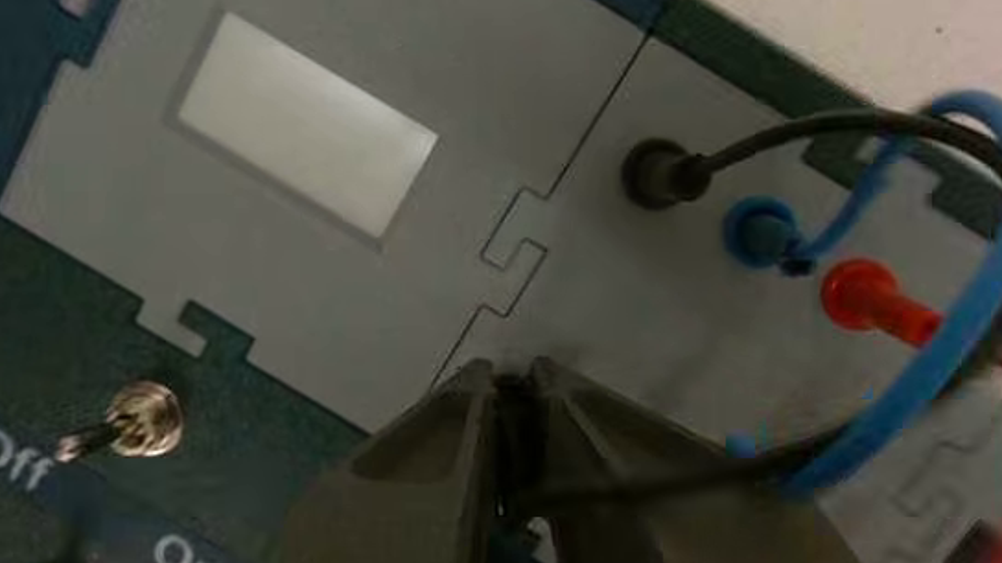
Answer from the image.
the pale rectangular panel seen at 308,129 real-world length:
49 millimetres
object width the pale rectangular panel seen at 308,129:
25 millimetres
